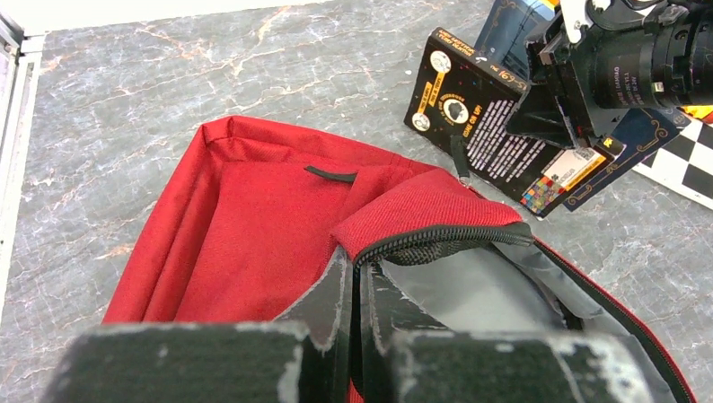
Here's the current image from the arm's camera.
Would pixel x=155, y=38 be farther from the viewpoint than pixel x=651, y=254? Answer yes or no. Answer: yes
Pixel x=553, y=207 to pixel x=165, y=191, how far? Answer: Estimated: 39.1 centimeters.
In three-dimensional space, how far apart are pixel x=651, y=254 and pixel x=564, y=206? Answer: About 10.4 centimeters.
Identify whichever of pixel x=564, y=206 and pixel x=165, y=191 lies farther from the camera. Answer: I think pixel x=564, y=206.
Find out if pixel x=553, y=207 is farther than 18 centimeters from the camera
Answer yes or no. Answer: yes
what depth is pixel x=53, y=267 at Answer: Its depth is about 39.2 centimeters.
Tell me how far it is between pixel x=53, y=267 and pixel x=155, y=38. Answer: I'd say 31.7 centimeters.
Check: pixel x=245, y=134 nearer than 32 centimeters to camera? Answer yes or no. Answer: no
